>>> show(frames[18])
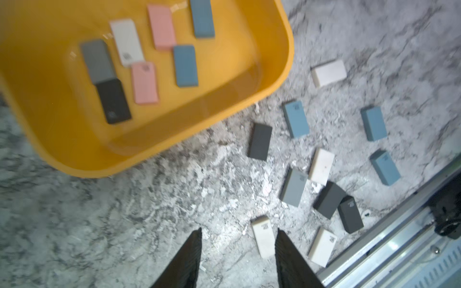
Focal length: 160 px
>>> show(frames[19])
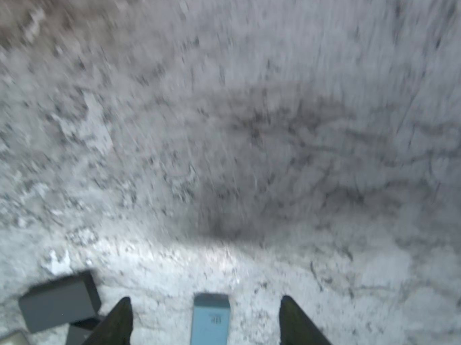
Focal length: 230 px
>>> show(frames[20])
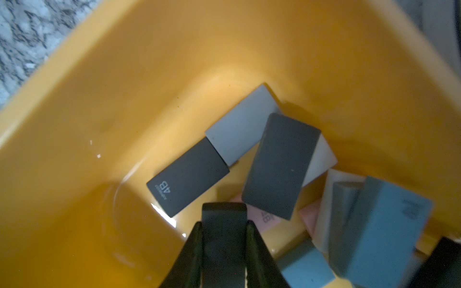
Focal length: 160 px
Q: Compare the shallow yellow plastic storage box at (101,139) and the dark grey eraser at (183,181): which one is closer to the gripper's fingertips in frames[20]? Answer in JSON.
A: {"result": "dark grey eraser"}
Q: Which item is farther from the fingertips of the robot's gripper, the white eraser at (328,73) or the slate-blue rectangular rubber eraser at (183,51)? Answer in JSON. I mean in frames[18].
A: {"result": "white eraser"}
